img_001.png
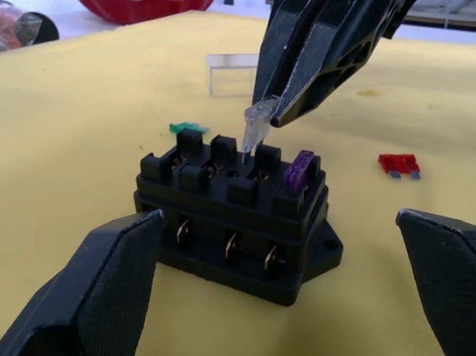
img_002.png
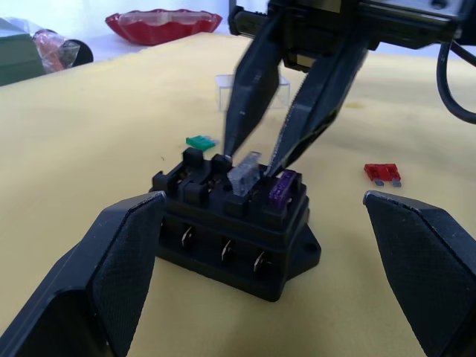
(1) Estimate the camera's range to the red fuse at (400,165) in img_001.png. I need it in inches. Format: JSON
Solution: {"value_in": 7.5}
